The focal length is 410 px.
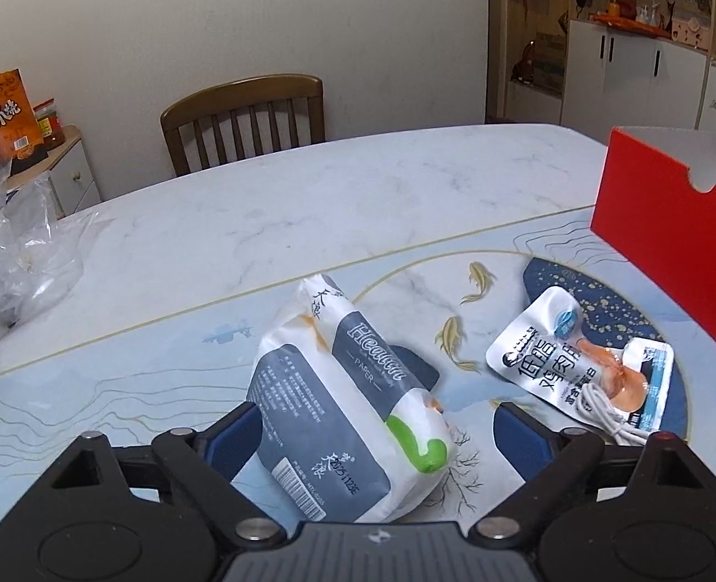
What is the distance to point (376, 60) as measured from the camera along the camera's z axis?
1.10 meters

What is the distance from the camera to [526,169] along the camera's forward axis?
1.565ft

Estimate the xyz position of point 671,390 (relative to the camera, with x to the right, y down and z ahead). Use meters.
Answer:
(0.207, 0.064, 0.208)

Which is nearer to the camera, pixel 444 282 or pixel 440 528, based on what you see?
pixel 440 528

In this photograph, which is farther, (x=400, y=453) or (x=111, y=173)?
(x=111, y=173)

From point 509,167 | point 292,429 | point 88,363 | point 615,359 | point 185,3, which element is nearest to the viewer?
point 292,429

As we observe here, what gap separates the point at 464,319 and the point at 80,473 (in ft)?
0.82

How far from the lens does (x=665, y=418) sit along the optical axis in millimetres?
193

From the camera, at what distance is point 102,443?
3.20 inches

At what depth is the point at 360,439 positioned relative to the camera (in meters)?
0.17

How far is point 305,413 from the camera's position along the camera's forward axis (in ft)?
0.59

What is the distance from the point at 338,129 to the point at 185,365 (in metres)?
1.09

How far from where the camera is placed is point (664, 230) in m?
0.27

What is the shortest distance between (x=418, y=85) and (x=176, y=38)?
2.460 feet

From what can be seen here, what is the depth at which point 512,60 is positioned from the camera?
261.7cm

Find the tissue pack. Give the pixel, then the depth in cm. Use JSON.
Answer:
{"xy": [352, 410], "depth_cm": 17.3}

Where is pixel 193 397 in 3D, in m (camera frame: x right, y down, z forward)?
(-0.105, 0.066, 0.240)

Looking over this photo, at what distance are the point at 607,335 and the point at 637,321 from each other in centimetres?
3.7
